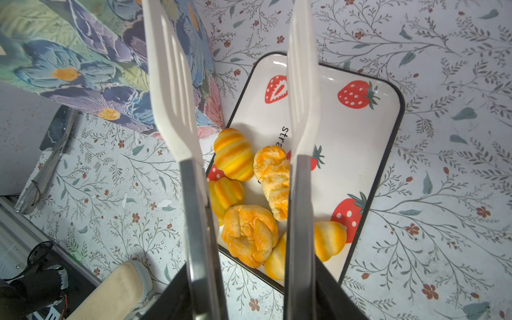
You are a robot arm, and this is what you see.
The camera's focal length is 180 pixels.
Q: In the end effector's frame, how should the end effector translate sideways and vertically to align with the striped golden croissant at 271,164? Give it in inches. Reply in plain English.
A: In the gripper frame, pointing the fingers straight at the striped golden croissant at 271,164 calls for a shift of 1.2 in right and 2.0 in down.
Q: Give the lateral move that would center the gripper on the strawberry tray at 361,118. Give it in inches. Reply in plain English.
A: The left/right gap between the gripper fingers and the strawberry tray at 361,118 measures 7.3 in right.
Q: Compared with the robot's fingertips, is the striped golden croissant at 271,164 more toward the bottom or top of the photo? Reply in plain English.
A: The striped golden croissant at 271,164 is closer to the top edge than the robot's fingertips.
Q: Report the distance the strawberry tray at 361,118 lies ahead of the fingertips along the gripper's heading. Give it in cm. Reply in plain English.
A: The remaining forward travel before the fingers are even with the strawberry tray at 361,118 is 23.3 cm.
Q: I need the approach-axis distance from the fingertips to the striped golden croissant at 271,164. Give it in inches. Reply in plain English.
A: For the fingertips to be even with the striped golden croissant at 271,164, the arm must advance 7.3 in.
